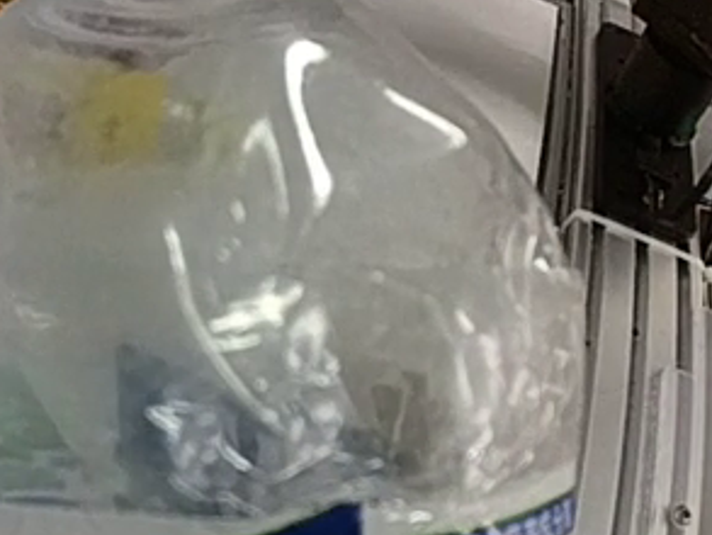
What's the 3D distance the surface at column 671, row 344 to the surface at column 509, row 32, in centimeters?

About 27.1 cm, straight-line.

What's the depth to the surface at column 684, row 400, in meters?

About 0.412 m from the camera.

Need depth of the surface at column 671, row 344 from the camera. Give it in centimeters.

Close to 43.4 cm.

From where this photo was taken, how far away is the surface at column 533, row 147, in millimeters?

It's about 520 mm away.

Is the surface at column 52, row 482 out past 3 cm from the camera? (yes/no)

Yes

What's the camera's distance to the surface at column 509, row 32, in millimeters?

Looks like 591 mm.

